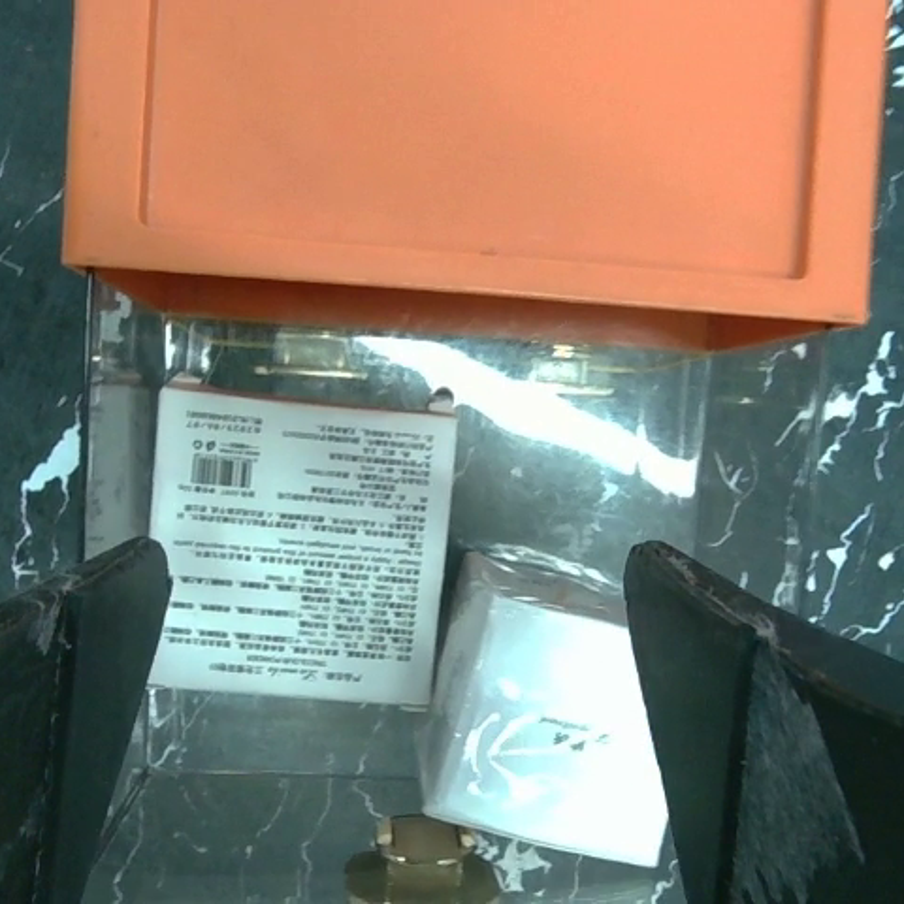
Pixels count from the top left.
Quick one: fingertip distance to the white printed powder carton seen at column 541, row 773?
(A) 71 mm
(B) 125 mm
A
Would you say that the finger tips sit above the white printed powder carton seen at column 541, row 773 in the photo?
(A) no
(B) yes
B
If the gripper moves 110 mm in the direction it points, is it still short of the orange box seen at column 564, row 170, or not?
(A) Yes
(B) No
B
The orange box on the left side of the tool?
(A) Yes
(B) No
B
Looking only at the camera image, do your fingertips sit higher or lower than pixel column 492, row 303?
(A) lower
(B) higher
A
